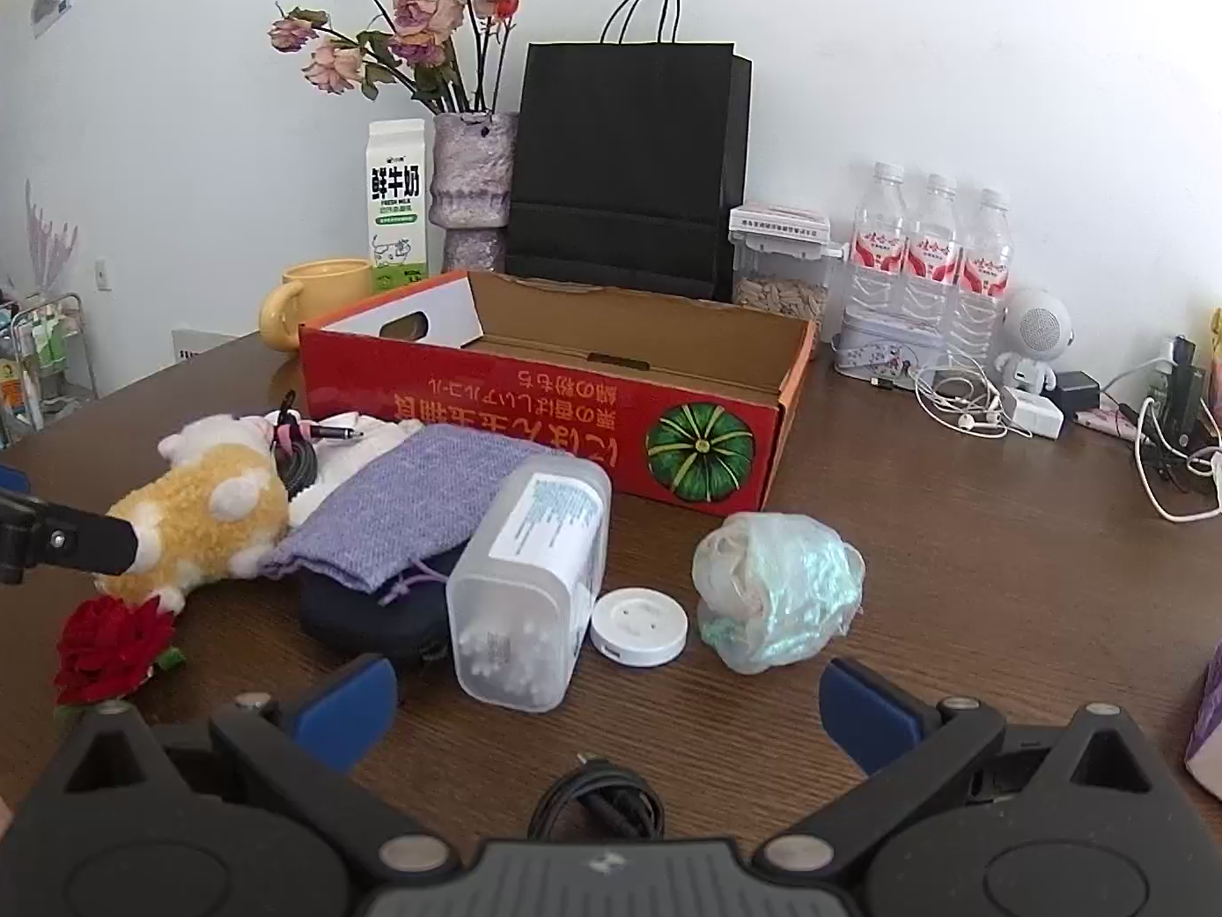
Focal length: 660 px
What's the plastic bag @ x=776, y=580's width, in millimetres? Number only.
65
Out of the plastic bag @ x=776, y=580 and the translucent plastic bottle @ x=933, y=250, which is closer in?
plastic bag
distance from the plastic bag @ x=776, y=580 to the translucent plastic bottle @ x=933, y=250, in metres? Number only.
0.553
